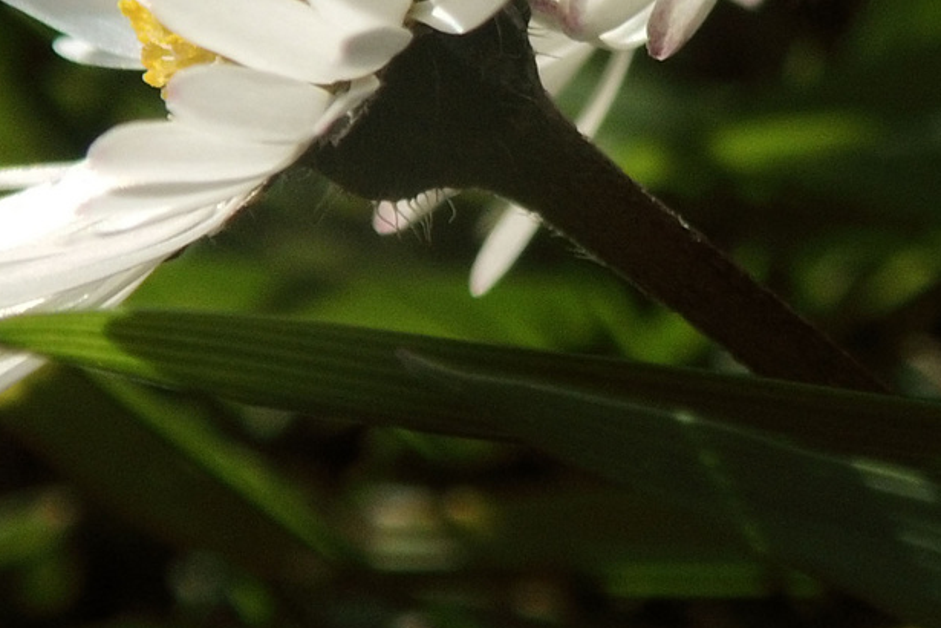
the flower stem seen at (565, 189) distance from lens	2.2 inches.
